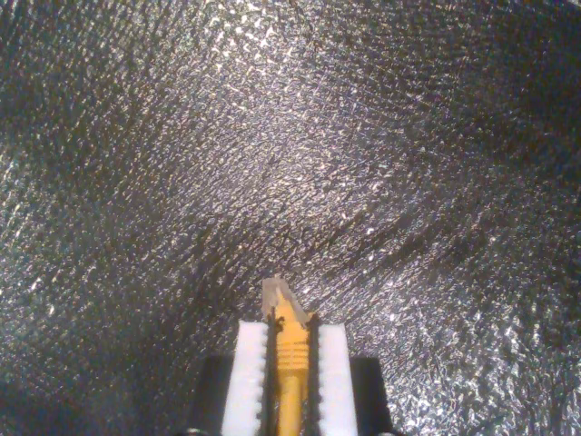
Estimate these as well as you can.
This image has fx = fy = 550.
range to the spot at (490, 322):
32.7cm
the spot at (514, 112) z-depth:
34.9cm
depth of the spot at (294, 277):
33.6cm
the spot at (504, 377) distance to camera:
32.2cm
